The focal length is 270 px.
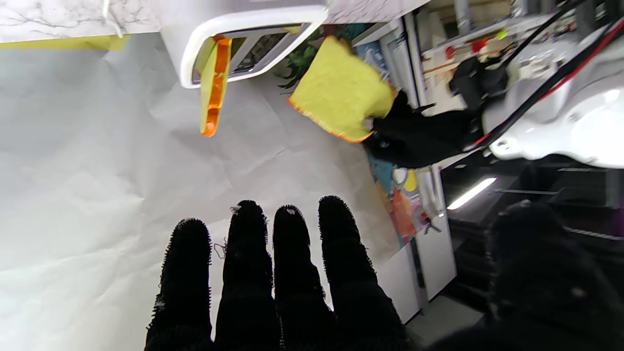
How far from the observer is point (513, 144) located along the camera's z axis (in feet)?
0.847

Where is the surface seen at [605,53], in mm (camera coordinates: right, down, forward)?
(231, -97, 199)

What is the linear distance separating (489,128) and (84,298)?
93.7cm

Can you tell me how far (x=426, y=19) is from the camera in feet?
7.915

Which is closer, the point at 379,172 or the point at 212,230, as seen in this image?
the point at 212,230

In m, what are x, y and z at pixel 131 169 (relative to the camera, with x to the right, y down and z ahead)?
(-0.508, -0.026, 0.779)

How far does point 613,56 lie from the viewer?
194 millimetres

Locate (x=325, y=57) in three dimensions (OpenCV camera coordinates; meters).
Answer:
(0.027, -0.164, 0.361)

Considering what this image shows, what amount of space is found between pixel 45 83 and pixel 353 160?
100.1 centimetres

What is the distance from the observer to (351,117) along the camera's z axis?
1.266 ft

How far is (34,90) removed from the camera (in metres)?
0.606

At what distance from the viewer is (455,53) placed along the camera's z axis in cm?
252.9

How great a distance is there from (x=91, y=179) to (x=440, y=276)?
2681 millimetres

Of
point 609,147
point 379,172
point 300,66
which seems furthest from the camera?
point 379,172

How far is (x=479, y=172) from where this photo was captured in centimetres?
433.7

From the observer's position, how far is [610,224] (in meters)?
2.929

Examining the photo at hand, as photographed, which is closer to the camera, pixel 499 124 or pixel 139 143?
pixel 499 124

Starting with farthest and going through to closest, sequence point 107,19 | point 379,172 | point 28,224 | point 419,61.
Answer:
point 419,61, point 379,172, point 28,224, point 107,19

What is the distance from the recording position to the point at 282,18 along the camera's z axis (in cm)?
22.5

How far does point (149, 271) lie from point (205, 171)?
336 millimetres

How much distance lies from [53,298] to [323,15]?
0.855 m

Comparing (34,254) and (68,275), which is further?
(68,275)

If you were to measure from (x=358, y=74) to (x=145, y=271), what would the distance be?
0.784 metres
